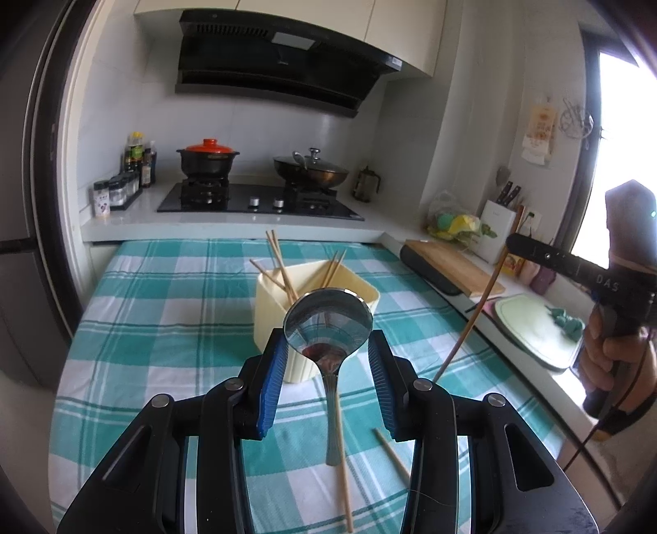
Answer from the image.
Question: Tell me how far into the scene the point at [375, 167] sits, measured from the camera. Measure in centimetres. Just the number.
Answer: 129.7

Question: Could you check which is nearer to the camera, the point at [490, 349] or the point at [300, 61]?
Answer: point at [490, 349]

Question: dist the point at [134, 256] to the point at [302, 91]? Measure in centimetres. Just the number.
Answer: 98.1

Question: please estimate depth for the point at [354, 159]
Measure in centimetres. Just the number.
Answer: 133.1

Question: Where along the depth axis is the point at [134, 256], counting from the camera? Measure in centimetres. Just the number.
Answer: 52.2

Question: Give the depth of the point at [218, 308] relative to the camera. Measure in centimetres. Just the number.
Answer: 45.3

